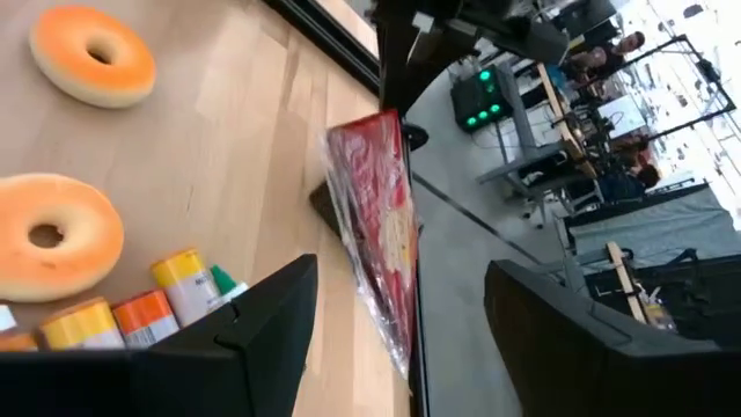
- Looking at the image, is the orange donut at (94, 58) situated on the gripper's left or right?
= left
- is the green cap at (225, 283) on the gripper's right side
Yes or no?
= No
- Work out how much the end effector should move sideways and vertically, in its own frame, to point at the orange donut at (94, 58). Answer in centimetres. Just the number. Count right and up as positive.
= -23.1, 6.1
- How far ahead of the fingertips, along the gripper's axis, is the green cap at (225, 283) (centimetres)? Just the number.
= 17.1
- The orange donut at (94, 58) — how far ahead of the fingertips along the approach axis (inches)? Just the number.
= 8.9
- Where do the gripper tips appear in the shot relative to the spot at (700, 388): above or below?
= Above
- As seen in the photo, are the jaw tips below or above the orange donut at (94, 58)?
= Below
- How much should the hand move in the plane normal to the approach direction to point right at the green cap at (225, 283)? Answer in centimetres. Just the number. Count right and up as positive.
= -12.9, -11.3
